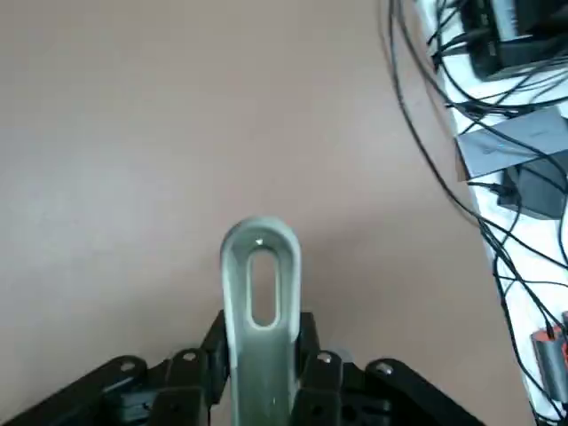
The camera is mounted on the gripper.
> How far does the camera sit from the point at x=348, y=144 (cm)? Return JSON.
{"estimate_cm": 45.1}
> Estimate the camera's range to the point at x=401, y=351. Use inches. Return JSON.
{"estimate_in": 18.1}
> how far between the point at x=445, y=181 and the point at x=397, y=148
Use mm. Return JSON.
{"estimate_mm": 86}
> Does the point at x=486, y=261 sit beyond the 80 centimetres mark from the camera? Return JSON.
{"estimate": false}
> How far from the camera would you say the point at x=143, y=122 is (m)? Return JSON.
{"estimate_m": 0.391}
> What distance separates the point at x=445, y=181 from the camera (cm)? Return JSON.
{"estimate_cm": 48.4}
